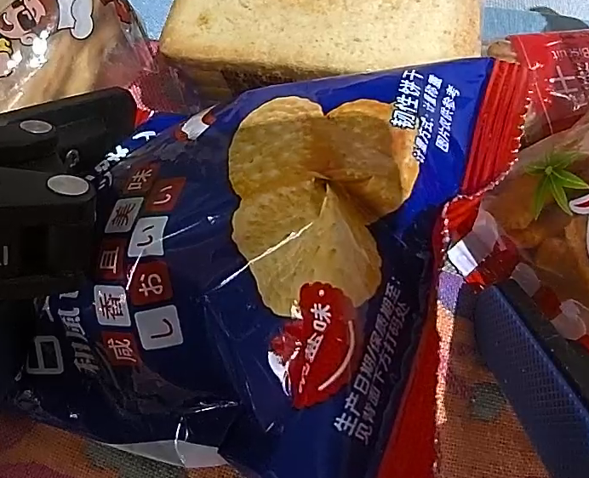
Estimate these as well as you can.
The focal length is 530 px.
- How far are the surface at (246, 295) and the surface at (225, 255) from each other? Tell me briefly.
- Roughly 0.007 m in a straight line.
- Depth estimate for the surface at (472, 349), please. Tell me briefly.
- That's 0.112 m.
- Now determine: the surface at (485, 36) or the surface at (246, 295), which is farther from the camera? Tell me briefly.
- The more distant is the surface at (485, 36).
- Is the surface at (546, 258) less than 0.04 m away from where the picture was taken?
- nope
